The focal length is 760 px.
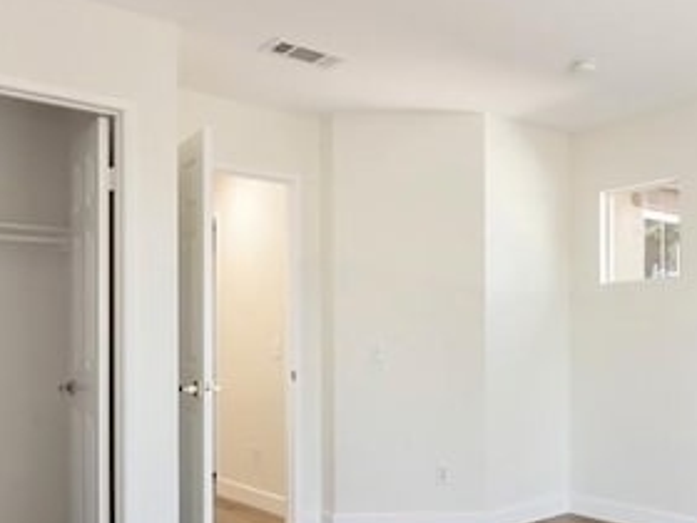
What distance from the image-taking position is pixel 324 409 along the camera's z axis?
4.92 meters

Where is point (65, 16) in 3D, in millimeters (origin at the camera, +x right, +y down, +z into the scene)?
(-1096, -981, 3501)

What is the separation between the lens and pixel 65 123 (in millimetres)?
4757

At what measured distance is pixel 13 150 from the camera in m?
4.70

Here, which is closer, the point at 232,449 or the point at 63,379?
the point at 63,379

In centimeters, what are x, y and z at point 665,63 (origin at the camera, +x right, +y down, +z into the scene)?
(167, -105, 381)

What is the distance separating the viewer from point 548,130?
5188mm

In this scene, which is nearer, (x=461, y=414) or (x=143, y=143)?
(x=143, y=143)

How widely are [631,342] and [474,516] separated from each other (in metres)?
1.52

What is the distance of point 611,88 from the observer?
4249 millimetres

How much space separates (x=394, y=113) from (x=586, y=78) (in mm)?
1316

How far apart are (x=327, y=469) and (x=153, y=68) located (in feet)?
8.45

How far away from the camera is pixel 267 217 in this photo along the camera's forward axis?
5.58m

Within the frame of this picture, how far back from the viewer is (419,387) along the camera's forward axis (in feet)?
15.7

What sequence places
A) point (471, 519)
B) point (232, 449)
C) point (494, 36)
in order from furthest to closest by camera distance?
point (232, 449) > point (471, 519) > point (494, 36)

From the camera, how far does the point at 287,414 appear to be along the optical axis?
16.4 feet

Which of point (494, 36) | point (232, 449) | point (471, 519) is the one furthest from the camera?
point (232, 449)

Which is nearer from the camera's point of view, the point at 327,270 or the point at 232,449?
the point at 327,270

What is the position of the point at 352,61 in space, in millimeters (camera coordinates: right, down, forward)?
(51, -1018, 4062)

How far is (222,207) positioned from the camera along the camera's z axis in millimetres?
6101

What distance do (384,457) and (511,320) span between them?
120cm

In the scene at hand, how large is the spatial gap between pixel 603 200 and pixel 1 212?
359 centimetres

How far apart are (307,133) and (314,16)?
5.30 ft
